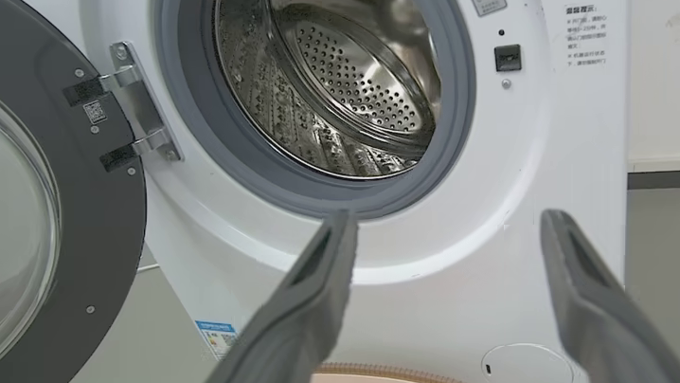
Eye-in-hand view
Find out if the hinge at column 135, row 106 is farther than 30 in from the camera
No
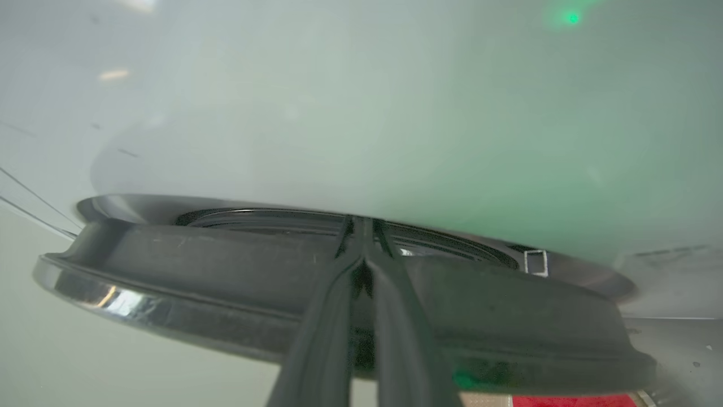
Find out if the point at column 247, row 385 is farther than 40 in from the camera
No
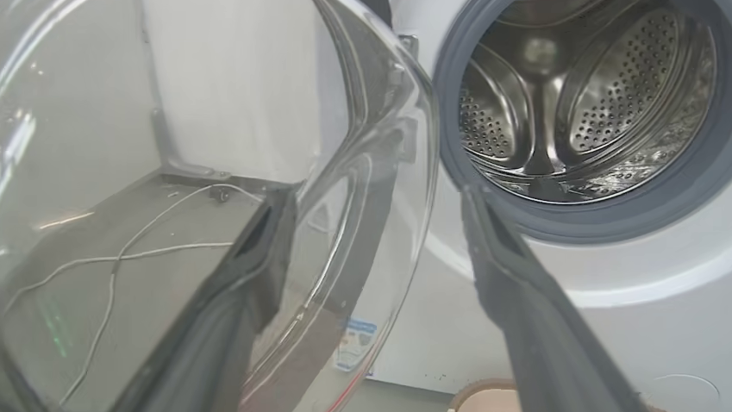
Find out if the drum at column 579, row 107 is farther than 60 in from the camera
No
